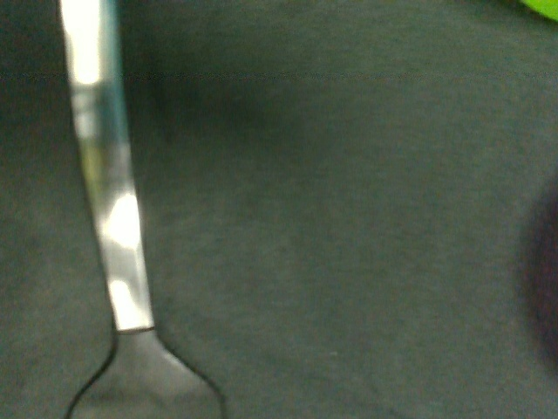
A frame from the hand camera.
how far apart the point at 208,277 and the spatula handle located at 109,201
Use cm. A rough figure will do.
Estimated: 5 cm.
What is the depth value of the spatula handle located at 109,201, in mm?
That's 225 mm.
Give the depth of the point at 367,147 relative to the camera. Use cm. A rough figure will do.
Maybe 23 cm.
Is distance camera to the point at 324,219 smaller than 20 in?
Yes
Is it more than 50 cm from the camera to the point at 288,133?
No
